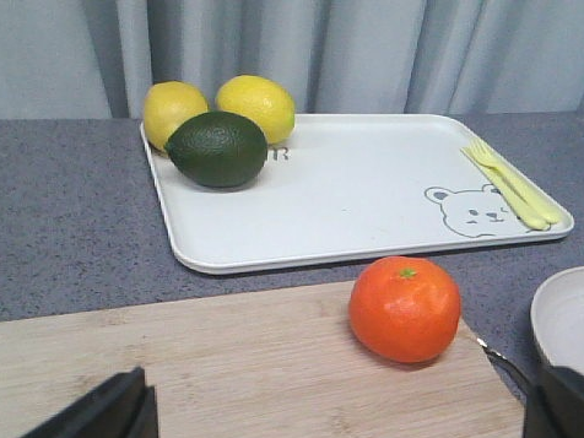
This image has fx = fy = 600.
Is the orange at (405, 301) more than 1.5 in wide?
Yes.

In which direction, left or right, would the orange at (405, 301) need to slide to be horizontally centred in this wrist-camera image?
Left.

If the gripper picked up the white bear tray at (358, 187), would it bring it closer to the camera or farther from the camera to place it at the orange at (405, 301)?
Closer.

Which way, up or down in the image, would the white bear tray at (358, 187) have to slide to end up at the orange at (405, 301)?
Down.

